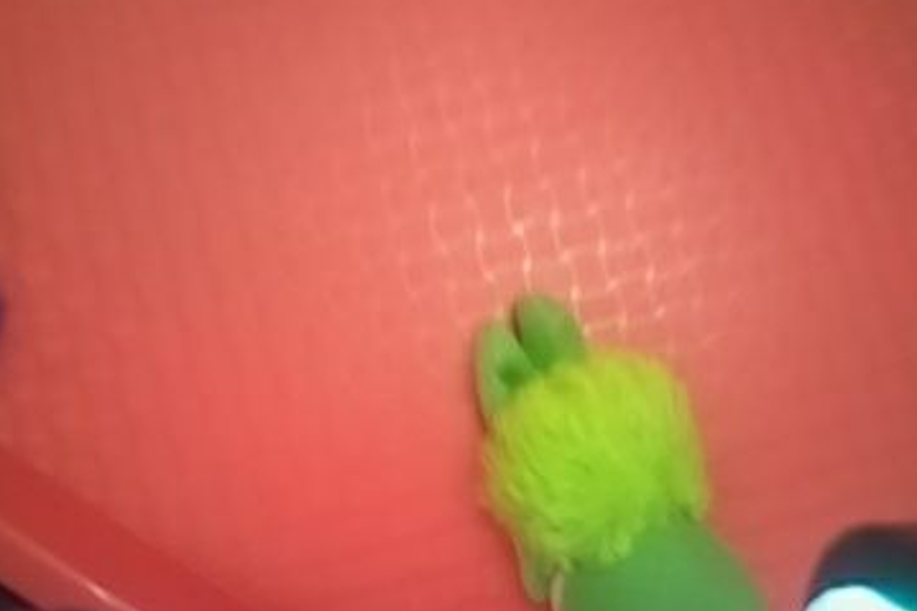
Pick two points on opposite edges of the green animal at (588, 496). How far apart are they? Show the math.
True span ≈ 3.9 cm
Opposite edges: (506, 528), (702, 453)
Span in the image = sqrt((702 - 506)^2 + (528 - 453)^2) = 210 px
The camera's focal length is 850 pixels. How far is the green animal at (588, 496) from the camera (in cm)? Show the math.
Distance from the camera = focal length * true span / span in the image = 850 * 3.9 / 210 = 15.8 cm
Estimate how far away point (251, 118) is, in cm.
18.6
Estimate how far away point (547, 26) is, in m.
0.19
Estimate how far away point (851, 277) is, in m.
0.19
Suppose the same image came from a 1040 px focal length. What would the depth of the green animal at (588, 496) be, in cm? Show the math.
Distance from the camera = focal length * true span / span in the image = 1040 * 3.9 / 210 = 19.3 cm
